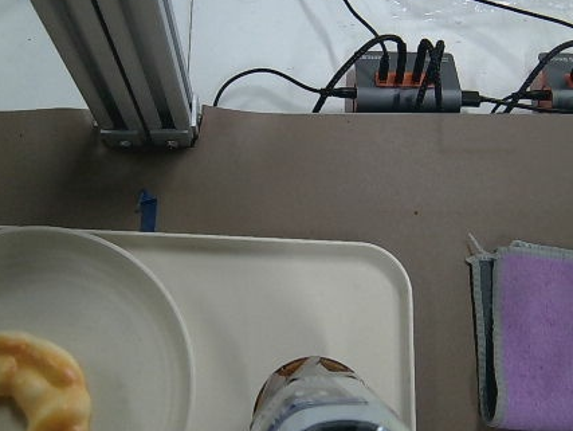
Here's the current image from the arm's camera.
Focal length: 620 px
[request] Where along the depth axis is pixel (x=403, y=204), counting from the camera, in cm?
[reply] 43.5 centimeters.
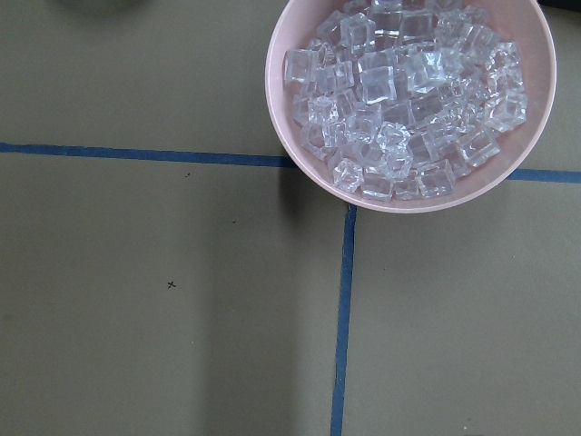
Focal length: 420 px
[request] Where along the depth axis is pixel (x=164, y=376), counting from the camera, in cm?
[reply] 40.3 centimeters.
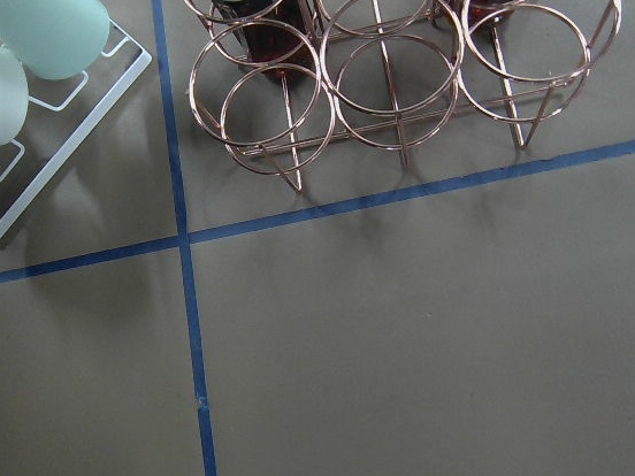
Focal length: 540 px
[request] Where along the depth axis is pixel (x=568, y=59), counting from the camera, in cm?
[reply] 42.0 centimeters.
